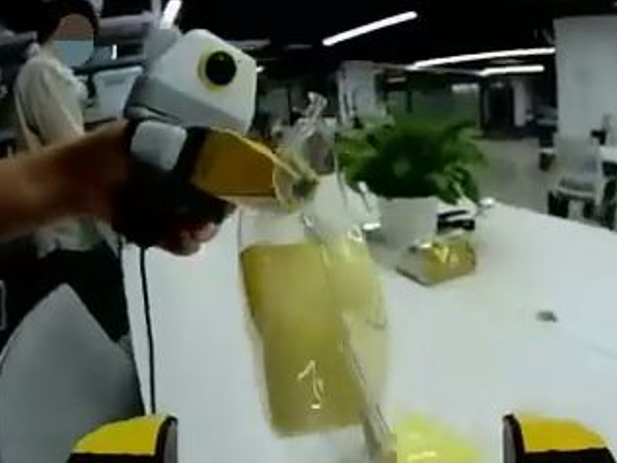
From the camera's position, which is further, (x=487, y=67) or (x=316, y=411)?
(x=487, y=67)

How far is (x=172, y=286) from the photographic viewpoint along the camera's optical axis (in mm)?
867

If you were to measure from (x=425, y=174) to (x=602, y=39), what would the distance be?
4995 mm

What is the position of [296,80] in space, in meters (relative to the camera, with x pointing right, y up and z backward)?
(-0.179, 2.050, -5.344)

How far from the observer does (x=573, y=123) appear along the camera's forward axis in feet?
14.317

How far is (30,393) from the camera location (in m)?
0.304

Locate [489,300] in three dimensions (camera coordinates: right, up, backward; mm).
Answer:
(314, -120, -662)

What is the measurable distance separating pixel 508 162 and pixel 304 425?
519.5 centimetres

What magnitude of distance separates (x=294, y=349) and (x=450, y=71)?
5.800 metres

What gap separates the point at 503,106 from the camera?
16.268 ft

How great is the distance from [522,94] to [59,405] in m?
5.862

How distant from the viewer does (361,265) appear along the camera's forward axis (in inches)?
5.15

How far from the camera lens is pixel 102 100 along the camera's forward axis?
220.1cm

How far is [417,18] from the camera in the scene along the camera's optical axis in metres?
4.978

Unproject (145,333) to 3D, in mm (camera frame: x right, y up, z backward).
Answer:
(-289, -176, -667)

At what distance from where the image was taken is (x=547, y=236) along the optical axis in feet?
3.116

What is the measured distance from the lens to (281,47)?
5.210 metres

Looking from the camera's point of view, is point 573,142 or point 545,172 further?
point 545,172

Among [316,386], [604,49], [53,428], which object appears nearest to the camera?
[316,386]

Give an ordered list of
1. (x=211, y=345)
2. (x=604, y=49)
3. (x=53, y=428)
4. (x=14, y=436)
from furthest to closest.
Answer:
(x=604, y=49) → (x=211, y=345) → (x=53, y=428) → (x=14, y=436)

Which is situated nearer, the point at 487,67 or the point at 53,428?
the point at 53,428

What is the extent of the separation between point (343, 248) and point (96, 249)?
126.1 cm

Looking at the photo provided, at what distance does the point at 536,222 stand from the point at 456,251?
1.593ft
